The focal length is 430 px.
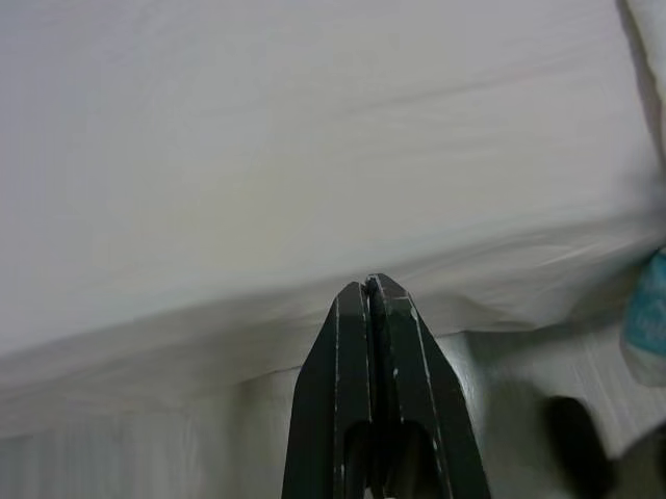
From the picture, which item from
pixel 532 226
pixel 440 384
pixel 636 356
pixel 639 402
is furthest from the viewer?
pixel 639 402

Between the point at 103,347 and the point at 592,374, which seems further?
the point at 592,374

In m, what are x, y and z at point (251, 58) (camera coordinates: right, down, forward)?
(-0.074, -0.164, 0.362)

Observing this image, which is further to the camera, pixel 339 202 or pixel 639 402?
pixel 639 402

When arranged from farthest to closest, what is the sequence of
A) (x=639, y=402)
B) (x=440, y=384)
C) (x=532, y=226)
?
1. (x=639, y=402)
2. (x=532, y=226)
3. (x=440, y=384)

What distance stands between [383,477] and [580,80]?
346 mm

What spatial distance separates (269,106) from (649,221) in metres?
0.289

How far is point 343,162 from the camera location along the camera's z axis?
1.025ft

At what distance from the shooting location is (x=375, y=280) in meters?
0.098

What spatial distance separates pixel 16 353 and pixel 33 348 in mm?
15

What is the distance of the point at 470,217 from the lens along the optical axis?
285 mm

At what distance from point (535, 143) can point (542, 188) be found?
3.6 centimetres

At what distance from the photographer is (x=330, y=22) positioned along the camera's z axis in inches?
14.33

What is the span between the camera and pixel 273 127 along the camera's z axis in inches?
13.06

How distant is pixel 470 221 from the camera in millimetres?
285

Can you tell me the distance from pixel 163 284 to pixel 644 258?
0.351 metres

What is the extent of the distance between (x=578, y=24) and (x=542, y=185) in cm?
15.4

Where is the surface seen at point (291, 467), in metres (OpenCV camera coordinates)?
(-0.007, 0.032, 0.062)

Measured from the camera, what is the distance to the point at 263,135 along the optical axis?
33.0 cm

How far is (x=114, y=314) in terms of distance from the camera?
0.977 ft

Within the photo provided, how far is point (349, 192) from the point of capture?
0.303 m

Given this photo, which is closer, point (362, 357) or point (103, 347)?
point (362, 357)

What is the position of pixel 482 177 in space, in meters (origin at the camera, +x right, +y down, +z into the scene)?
(0.102, -0.050, 0.295)
